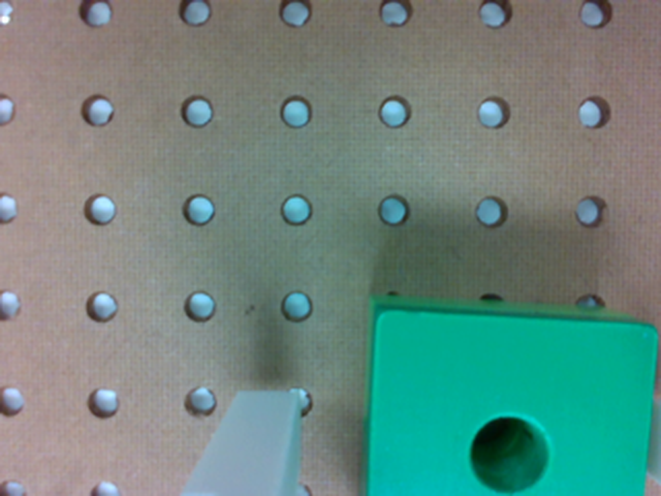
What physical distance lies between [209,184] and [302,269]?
31 mm

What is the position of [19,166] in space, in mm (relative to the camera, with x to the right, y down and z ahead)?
(-77, -20, 159)

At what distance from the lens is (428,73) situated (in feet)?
0.52

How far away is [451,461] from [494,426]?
1.01 inches

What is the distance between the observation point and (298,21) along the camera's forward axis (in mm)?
159

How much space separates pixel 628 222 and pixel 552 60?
4.4 cm

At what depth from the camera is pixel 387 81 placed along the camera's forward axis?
0.16 metres

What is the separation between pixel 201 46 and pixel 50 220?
0.06 m

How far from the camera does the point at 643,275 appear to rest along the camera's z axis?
0.522 feet

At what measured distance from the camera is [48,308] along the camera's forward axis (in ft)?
0.53

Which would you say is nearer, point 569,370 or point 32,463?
point 569,370

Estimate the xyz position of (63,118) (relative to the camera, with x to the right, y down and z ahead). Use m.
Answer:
(-0.067, -0.032, 0.158)

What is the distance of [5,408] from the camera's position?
0.529 feet

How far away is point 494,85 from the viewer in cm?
15.7

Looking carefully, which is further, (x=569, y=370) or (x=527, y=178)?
(x=527, y=178)

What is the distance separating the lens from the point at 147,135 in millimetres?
158

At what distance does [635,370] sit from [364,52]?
9.5cm

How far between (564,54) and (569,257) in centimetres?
5.0

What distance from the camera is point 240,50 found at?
157mm

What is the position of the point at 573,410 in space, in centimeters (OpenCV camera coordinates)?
(4.9, 3.3, 13.0)
